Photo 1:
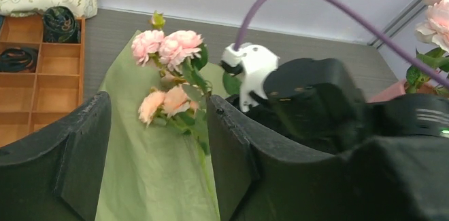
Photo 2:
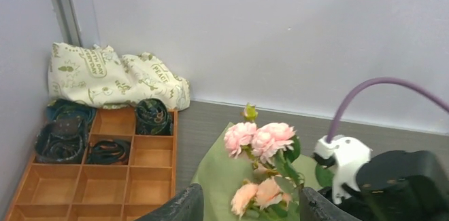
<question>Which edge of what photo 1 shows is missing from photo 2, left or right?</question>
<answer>right</answer>
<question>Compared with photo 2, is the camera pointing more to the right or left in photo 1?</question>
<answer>right</answer>
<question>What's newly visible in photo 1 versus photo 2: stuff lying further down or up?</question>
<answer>down</answer>
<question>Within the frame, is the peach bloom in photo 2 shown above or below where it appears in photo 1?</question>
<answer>below</answer>
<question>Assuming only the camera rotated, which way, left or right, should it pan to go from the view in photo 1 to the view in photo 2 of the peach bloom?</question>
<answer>left</answer>
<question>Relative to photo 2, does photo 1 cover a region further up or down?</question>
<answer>down</answer>
